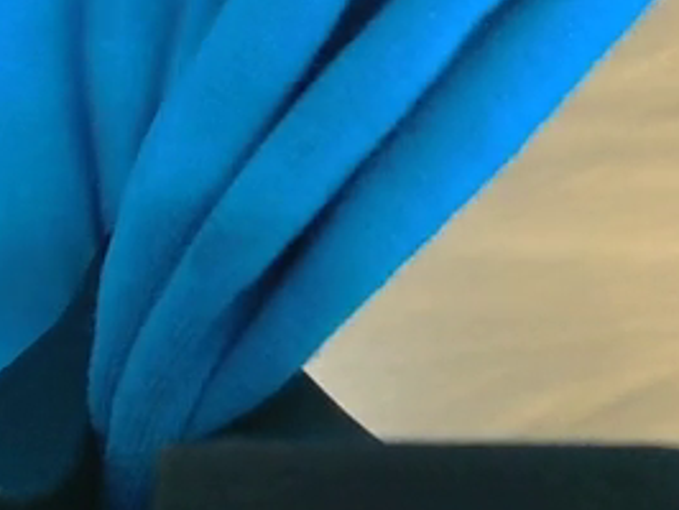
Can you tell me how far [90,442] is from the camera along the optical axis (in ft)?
0.256

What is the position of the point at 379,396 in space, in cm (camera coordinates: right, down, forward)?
(0.6, 2.4, 18.2)

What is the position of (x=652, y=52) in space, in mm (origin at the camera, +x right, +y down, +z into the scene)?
(54, -36, 182)

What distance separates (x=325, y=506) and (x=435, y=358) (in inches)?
5.93

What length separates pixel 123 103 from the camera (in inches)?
5.85

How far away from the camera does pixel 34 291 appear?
15.4cm

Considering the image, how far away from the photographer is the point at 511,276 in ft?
0.604

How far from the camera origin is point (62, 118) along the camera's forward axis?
0.491ft

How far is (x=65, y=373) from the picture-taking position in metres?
0.094

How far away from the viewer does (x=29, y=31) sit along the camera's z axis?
145 mm

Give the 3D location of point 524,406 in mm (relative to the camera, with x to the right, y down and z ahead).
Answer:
(33, 27, 192)

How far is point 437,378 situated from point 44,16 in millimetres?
92

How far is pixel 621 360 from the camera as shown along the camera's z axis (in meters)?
0.196

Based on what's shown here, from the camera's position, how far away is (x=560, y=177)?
18.2 cm

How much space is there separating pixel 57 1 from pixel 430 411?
0.096 meters
